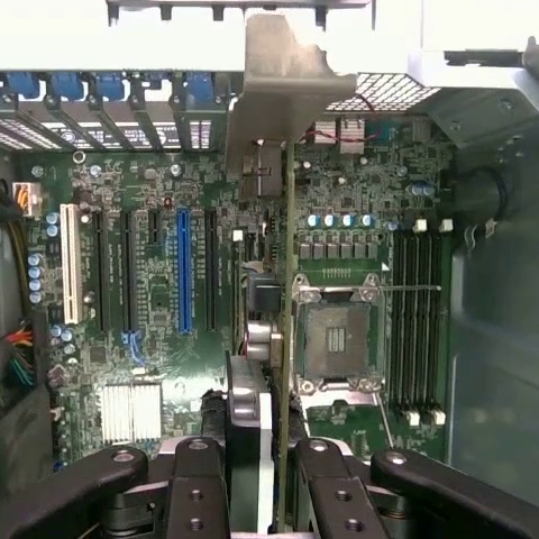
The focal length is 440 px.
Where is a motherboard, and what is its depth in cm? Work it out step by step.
Pixel: (148, 247)
Edges: (30, 300), (446, 293)
Span in the image = sqrt((446 - 30)**2 + (300 - 293)**2) = 416 px
Real span ~ 31.5 cm
Distance = focal length * real span / span in the image = 440 * 31.5 / 416 = 33.3 cm
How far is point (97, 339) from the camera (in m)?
0.332
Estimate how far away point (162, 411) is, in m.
0.339
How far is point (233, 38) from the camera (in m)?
0.175
